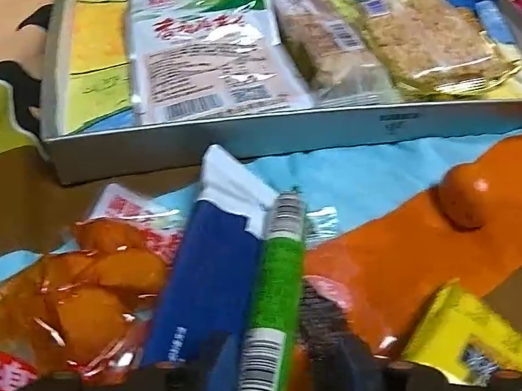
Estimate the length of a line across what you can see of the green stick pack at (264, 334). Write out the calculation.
Actual span ≈ 1.8 cm
Opposite edges: (246, 331), (295, 341)
Apparent span = √((295 - 246)² + (341 - 331)²) = 50 px
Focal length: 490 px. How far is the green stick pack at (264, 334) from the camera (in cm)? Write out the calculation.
Distance from the camera = focal length × actual span / apparent span = 490 × 1.8 / 50 = 17.6 cm
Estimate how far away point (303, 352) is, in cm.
18.0
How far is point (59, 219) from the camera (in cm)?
21.1
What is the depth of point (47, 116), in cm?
21.4
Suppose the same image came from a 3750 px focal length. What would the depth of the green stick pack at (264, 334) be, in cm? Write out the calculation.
Distance from the camera = focal length × actual span / apparent span = 3750 × 1.8 / 50 = 135.0 cm
